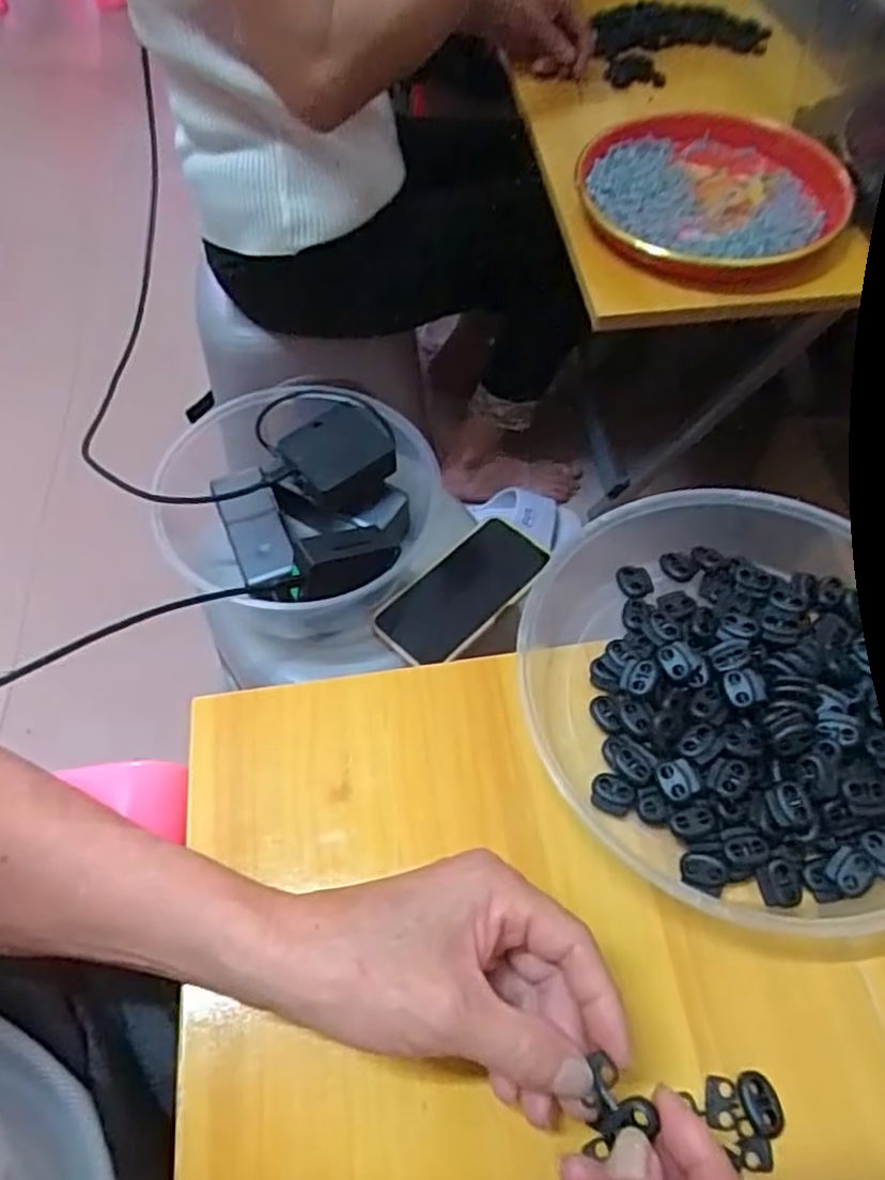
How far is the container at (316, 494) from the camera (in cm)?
67.3
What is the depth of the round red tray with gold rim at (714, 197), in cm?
65.4
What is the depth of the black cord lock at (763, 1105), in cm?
30.4
